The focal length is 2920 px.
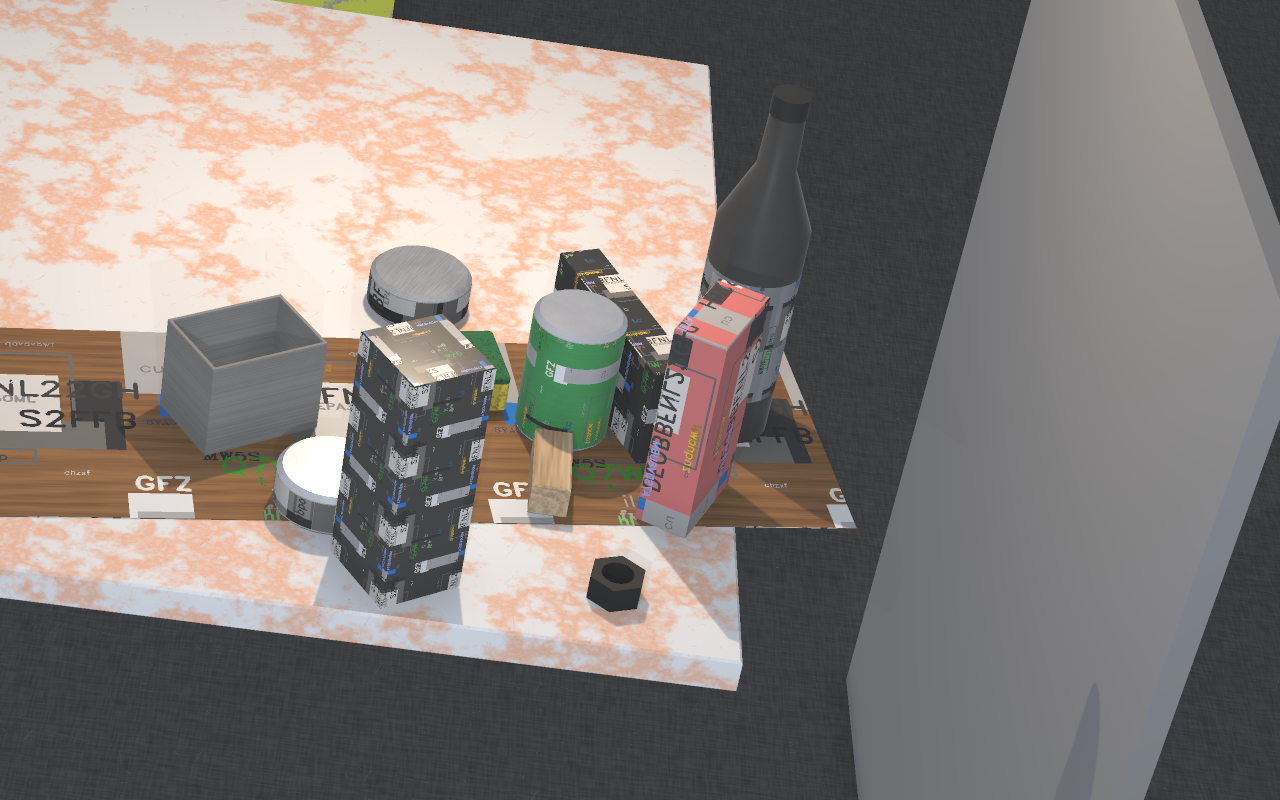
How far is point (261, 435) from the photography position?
2.246m

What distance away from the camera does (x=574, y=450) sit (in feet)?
7.557

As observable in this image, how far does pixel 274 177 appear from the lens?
2576 millimetres

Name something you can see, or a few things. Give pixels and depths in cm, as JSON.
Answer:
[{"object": "can", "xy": [418, 285], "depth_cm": 240.6}, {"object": "box", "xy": [411, 459], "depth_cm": 203.8}]

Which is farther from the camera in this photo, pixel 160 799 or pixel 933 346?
pixel 933 346

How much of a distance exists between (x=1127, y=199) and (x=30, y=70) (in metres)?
0.998

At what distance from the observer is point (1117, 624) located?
2.256 metres

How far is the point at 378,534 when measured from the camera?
82.12 inches

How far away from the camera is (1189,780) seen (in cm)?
330.9

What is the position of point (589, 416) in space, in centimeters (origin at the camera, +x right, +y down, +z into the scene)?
(-4.0, 1.3, 228.9)

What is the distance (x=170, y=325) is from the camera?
7.288ft

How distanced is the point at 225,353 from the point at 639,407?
32.5 centimetres

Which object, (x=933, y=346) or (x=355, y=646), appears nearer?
(x=355, y=646)

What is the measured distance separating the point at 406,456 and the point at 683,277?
0.577m

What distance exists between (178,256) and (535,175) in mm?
369

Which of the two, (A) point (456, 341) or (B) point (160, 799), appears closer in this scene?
(A) point (456, 341)

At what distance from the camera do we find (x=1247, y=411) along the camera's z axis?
2.006 meters

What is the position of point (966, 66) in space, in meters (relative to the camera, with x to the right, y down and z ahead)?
(0.525, -0.536, 4.697)
